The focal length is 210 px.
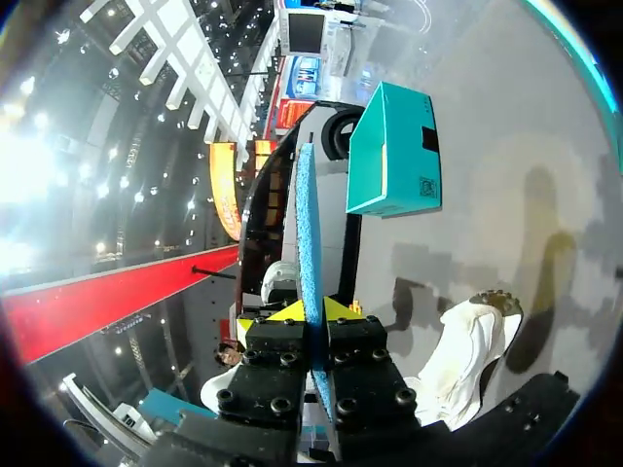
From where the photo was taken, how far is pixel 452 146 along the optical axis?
0.345 metres

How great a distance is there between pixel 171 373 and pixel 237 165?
839.3cm

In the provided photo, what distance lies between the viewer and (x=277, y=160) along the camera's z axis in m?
2.684

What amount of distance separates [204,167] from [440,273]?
8.036 metres

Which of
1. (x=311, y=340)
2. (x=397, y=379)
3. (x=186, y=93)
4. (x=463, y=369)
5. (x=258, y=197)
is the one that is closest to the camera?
(x=397, y=379)

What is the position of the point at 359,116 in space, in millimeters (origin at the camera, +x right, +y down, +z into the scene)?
(649, -1610, 2736)

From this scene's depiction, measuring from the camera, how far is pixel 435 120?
395 millimetres

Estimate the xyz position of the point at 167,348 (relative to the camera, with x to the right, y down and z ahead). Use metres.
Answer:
(-5.211, 4.387, 4.861)

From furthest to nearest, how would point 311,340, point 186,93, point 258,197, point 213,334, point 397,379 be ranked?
1. point 213,334
2. point 186,93
3. point 258,197
4. point 311,340
5. point 397,379

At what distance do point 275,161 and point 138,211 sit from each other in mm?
4816

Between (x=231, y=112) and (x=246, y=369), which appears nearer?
(x=246, y=369)

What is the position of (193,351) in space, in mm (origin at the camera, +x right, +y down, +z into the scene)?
(-4888, 5080, 5985)

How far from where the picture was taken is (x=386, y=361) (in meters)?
0.067

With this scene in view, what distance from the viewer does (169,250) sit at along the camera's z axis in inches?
216.24

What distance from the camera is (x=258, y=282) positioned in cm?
271.7

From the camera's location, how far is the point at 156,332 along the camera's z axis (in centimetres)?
452.3

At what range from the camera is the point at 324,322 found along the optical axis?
0.310ft

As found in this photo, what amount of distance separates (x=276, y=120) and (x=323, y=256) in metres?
6.332

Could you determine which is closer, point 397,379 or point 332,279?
point 397,379

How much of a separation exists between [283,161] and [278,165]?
0.278ft

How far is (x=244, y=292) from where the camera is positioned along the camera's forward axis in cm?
269.3

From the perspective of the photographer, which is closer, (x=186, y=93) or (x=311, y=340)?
(x=311, y=340)

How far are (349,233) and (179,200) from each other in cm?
593.7
